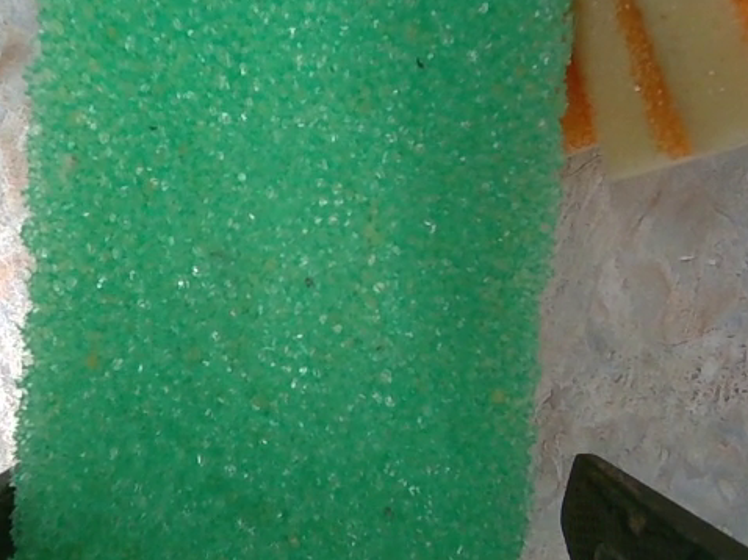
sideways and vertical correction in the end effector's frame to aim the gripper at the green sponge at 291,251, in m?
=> 0.003 left, 0.035 up
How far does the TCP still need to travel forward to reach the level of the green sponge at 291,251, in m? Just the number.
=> 0.012
